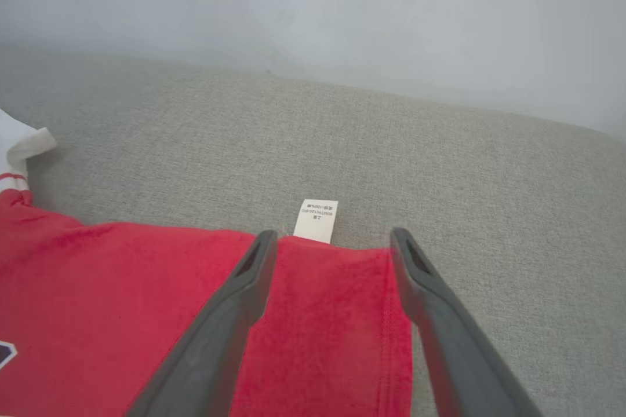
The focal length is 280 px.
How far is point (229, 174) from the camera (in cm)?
21.8
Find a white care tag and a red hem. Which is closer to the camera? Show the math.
White care tag: pixel (316, 220), depth ≈ 20.3 cm
Red hem: pixel (332, 300), depth ≈ 17.3 cm
Depths: 17.3 < 20.3
Closer: red hem
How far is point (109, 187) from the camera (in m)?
0.20
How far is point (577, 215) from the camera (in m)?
0.24
